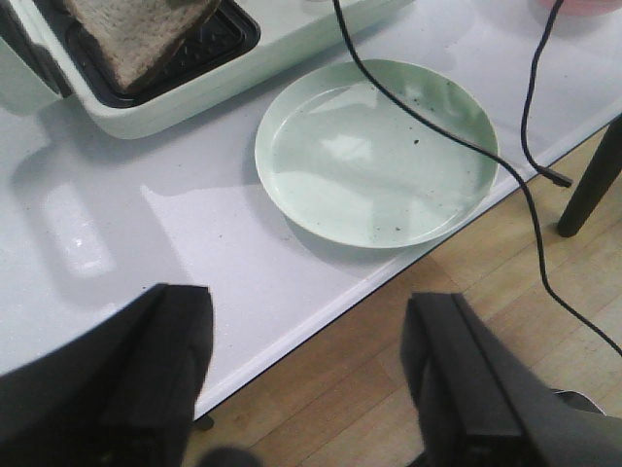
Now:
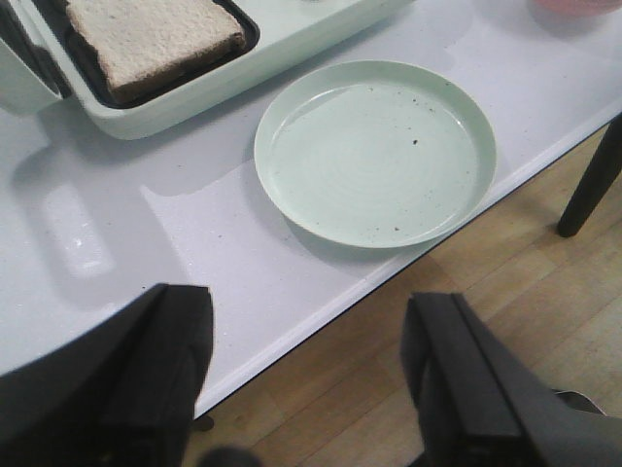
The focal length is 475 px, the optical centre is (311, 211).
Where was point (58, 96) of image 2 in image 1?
[58, 96]
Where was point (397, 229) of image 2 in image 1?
[398, 229]
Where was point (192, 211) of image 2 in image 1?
[193, 211]
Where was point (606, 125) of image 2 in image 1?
[607, 125]
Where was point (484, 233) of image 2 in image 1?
[484, 233]
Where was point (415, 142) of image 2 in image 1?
[416, 142]
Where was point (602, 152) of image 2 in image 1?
[602, 152]
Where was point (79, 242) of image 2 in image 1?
[79, 242]
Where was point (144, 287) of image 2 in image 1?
[144, 287]
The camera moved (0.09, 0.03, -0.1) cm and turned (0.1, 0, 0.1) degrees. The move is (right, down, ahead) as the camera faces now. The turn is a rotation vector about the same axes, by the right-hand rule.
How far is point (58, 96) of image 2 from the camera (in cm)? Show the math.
In image 1: (58, 96)
Lens distortion: small
Corrected for the turn = (58, 96) rotated by (-0.1, 0, -0.1) degrees = (58, 97)
Shift in y = 97 − 96 = 1 px, too small to triangulate
Depth ≈ 31.0 cm
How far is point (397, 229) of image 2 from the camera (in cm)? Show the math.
In image 1: (398, 229)
Lens distortion: small
Corrected for the turn = (398, 229) rotated by (-0.1, 0, -0.1) degrees = (398, 230)
Shift in x = 398 − 397 = 1 px, too small to triangulate
Depth ≈ 34.1 cm
